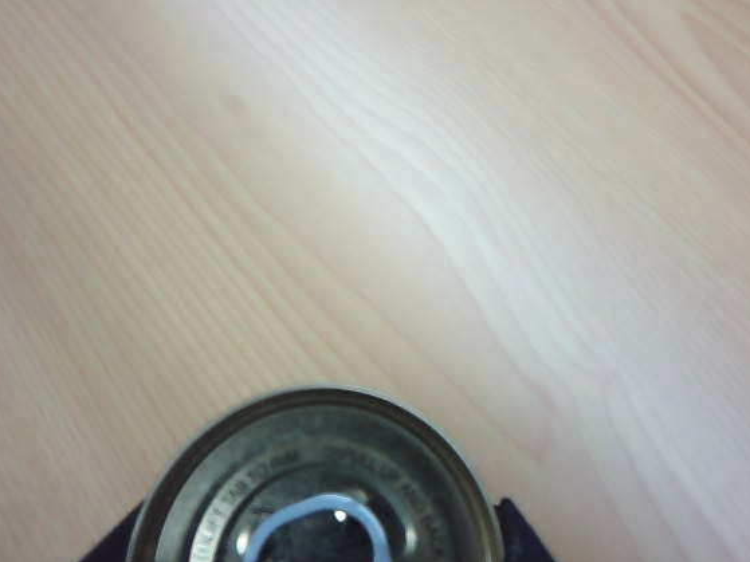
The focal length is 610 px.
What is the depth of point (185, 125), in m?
0.24
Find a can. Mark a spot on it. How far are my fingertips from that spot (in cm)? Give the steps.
Where the fingertips would meet: pixel (330, 523), depth ≈ 9.6 cm
Can: pixel (362, 490), depth ≈ 9.1 cm
Ahead = object depth - fingertip depth = 9.1 - 9.6 = -0.5 cm
Right of the fingertips ≈ 0.5 cm
Down from the fingertips ≈ -0.7 cm
Straight-line distance = √(ahead² + right² + down²) = √((-0.5)² + 0.5² + (-0.7)²) = 1.0 cm
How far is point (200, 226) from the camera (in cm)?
21.9
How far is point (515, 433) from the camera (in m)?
0.20
